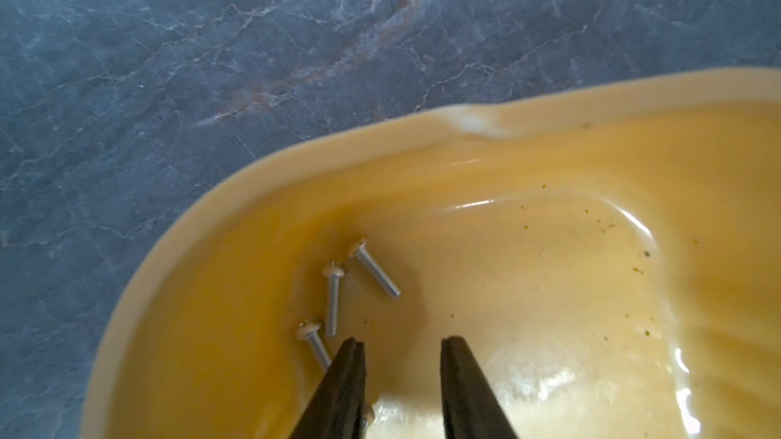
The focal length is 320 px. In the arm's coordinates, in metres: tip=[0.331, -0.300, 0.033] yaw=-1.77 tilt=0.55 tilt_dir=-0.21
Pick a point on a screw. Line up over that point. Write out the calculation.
Screw: at (356, 251)
Where the gripper would land: (396, 337)
Offset right in the image ≈ -0.014 m
Offset up in the image ≈ 0.028 m
Image right, in the arm's axes = (cos(yaw), sin(yaw)) = (cos(-1.77), sin(-1.77)) = (-0.198, -0.980)
Image up, in the arm's axes = (-sin(yaw), cos(yaw)) = (0.980, -0.198)
Move = offset right × image right + offset up × image up = -0.014 × (-0.198, -0.980) + 0.028 × (0.980, -0.198) = (0.030, 0.008) m
Target = tip + move = (0.331, -0.300) + (0.030, 0.008) = (0.361, -0.292) m
Length of the move = √(0.030² + 0.008²) = 0.031 m
Lined up before the move (within 0.02 m)? 0.031 ≥ 0.02, so no
